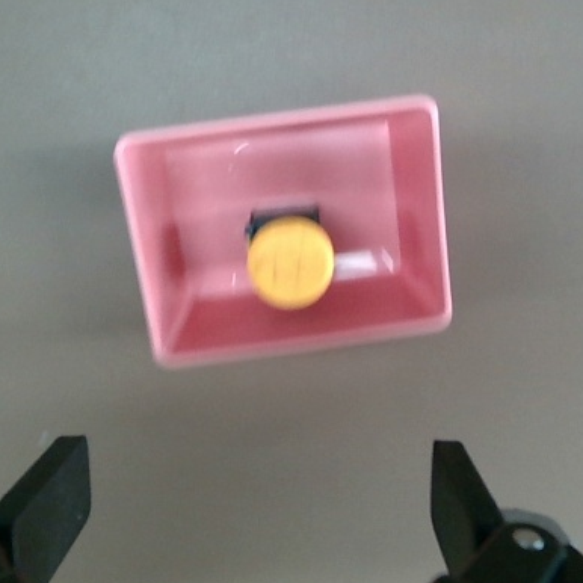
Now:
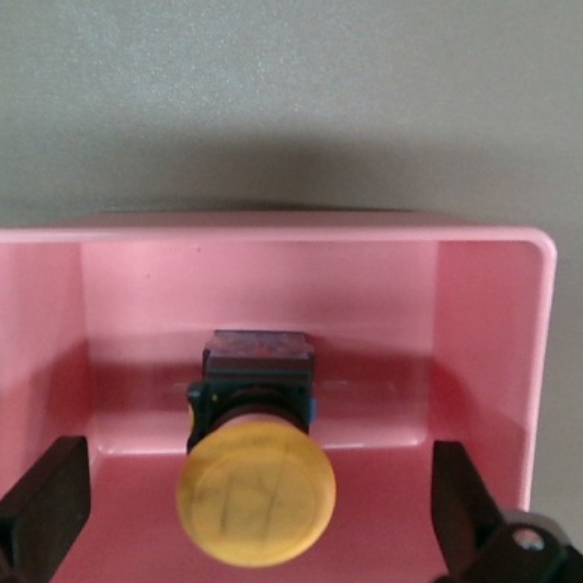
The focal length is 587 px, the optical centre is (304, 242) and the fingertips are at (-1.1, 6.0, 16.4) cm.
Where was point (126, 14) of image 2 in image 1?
[176, 14]
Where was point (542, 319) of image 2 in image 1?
[437, 155]
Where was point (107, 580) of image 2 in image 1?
[214, 344]
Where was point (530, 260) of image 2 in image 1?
[426, 118]
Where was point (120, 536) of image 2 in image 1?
[216, 328]
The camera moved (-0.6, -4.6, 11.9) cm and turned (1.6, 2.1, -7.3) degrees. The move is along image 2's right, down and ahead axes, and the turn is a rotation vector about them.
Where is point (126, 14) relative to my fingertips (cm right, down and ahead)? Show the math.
In image 1: (176, 14)
Lens distortion: small
With the camera's turn undone = (176, 14) rotated by (-1.6, -2.1, 7.3) degrees = (184, 15)
Parallax in x = 184 - 126 = 58 px
Pixels from centre = 184 - 304 = -120 px
Depth = (focal length * move right - pixels from centre * move ahead) / parallax = (587 * (-0.6) - (-120) * 11.9) / 58 = (-352.2 - (-1428)) / 58 = 1075.8 / 58 = 18.5 cm
Right of the camera = (x - centre x) * depth / focal length = (126 - 304) * 18.5 / 587 = -5.6 cm
Down from the camera = (y - centre y) * depth / focal length = (14 - 242) * 18.5 / 587 = -7.2 cm
Offset = (right, down, depth) - fingertips = (-5.6, -7.2, 18.5) - (-1.1, 6.0, 16.4) = (-4.5, -13.2, 2.1) cm
Is that point where the fingertips would close? no
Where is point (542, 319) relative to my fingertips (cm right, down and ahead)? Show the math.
In image 1: (437, 155)
Lens distortion: small
With the camera's turn undone = (437, 155) rotated by (-1.6, -2.1, 7.3) degrees = (423, 188)
Parallax in y = 188 - 319 = -131 px
Pixels from centre = 188 - 242 = -54 px
Depth = (focal length * move down - pixels from centre * move ahead) / parallax = (587 * (-4.6) - (-54) * 11.9) / (-131) = (-2700.2 - (-642.6)) / (-131) = -2057.6 / (-131) = 15.7 cm
Right of the camera = (x - centre x) * depth / focal length = (542 - 304) * 15.7 / 587 = 6.4 cm
Down from the camera = (y - centre y) * depth / focal length = (319 - 242) * 15.7 / 587 = 2.1 cm
Offset = (right, down, depth) - fingertips = (6.4, 2.1, 15.7) - (-1.1, 6.0, 16.4) = (7.5, -3.9, -0.7) cm
Is that point where the fingertips would close? no
